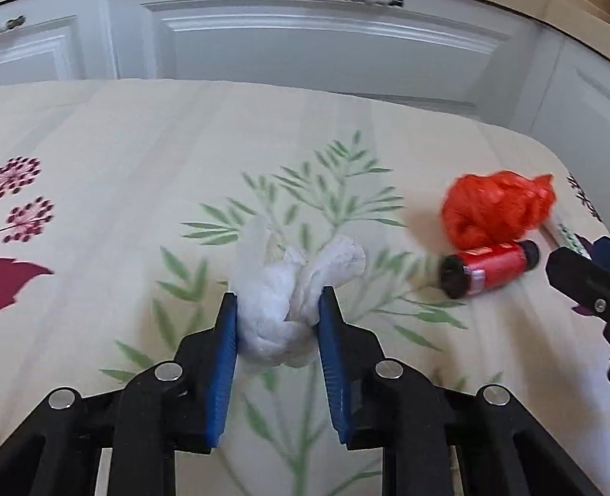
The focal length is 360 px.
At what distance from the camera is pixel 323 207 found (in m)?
0.221

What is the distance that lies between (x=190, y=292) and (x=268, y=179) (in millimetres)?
99

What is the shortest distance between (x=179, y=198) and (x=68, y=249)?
0.077 meters

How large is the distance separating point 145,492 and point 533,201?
0.711ft

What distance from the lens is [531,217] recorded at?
0.177m

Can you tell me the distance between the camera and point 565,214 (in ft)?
0.819

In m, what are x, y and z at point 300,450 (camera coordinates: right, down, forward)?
(0.000, 0.080, 0.125)

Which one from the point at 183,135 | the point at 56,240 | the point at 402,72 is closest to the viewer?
the point at 56,240

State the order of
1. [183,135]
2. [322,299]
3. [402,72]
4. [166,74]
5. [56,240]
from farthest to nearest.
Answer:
[402,72]
[166,74]
[183,135]
[56,240]
[322,299]

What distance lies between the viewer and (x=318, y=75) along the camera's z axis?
544mm

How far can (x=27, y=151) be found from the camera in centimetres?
23.3

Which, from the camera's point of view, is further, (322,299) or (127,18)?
(127,18)

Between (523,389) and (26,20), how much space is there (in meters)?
0.691

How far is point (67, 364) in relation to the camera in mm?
131

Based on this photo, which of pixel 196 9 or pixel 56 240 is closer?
pixel 56 240

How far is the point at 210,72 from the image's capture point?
19.82 inches

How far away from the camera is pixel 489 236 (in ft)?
0.611

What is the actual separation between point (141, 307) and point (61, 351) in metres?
0.047

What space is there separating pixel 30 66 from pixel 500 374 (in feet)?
2.213

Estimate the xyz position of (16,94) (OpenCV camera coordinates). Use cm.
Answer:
(-36.3, -18.5, 31.1)

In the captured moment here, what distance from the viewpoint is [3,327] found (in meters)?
0.133

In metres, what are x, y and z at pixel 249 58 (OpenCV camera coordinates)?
(-0.083, -0.295, 0.499)

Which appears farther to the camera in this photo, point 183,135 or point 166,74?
point 166,74
